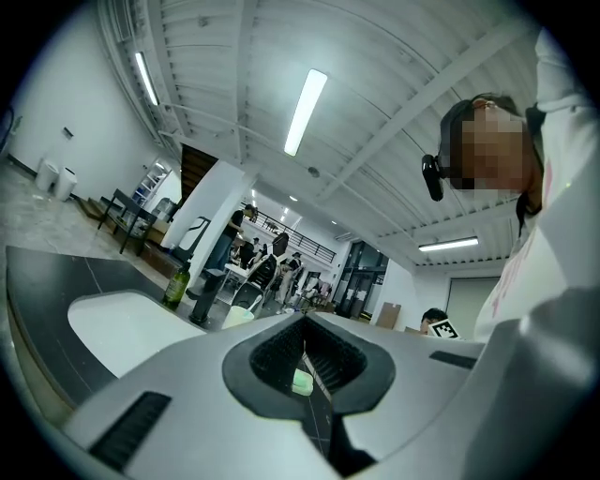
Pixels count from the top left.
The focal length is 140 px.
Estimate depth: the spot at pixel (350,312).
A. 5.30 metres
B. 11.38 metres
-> A
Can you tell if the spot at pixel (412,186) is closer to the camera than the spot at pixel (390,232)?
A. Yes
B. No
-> A
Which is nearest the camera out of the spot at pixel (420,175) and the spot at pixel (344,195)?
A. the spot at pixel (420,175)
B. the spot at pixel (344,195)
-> A
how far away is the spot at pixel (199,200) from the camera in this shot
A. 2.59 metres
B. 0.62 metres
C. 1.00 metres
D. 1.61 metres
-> A
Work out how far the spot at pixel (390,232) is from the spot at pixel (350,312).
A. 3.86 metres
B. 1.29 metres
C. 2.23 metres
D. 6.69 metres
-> A
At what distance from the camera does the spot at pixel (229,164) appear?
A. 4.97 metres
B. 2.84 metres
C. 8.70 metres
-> B
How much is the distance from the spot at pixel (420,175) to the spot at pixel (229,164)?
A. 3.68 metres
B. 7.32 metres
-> A
